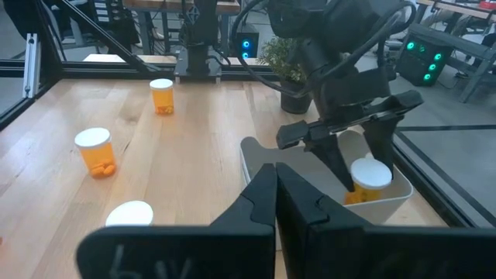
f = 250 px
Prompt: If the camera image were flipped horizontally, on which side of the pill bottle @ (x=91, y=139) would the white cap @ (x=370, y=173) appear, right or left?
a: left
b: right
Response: a

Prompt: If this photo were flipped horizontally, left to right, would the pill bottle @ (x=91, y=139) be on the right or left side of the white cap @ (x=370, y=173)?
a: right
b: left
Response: a

